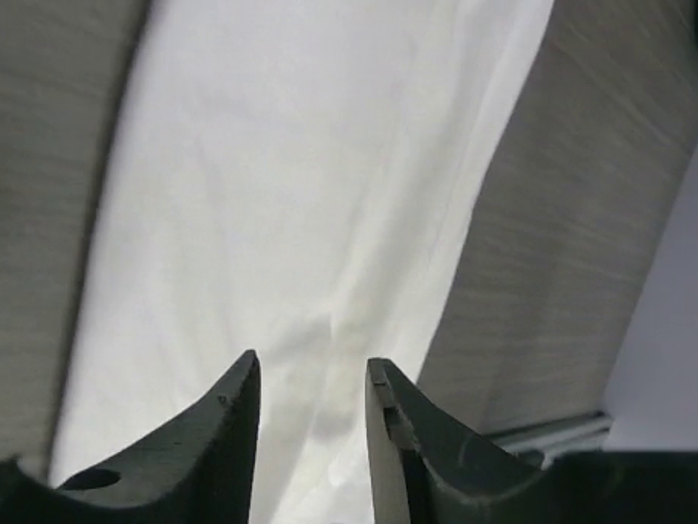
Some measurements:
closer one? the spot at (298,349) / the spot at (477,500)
Should be the spot at (477,500).

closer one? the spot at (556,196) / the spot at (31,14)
Should be the spot at (31,14).

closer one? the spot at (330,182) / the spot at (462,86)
Should be the spot at (330,182).

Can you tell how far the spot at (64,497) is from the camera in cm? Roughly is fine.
I'd say 4 cm.

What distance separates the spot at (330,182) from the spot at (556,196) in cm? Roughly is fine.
They're about 24 cm apart.

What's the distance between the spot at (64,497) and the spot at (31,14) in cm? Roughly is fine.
approx 18 cm

